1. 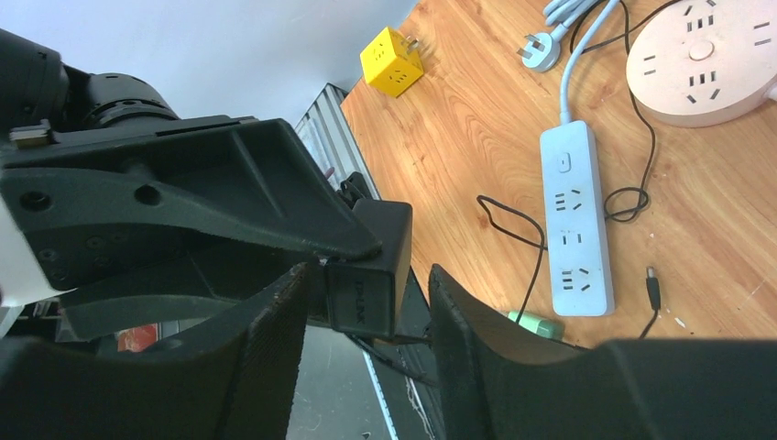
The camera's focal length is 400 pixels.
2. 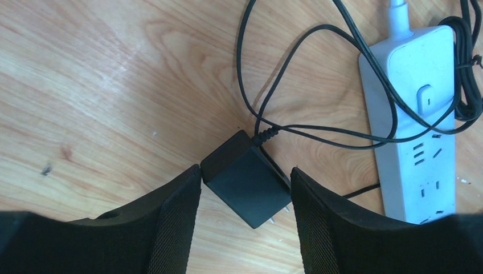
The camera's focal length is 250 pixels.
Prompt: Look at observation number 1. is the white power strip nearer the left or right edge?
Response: Right.

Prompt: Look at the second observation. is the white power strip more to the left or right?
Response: Right.

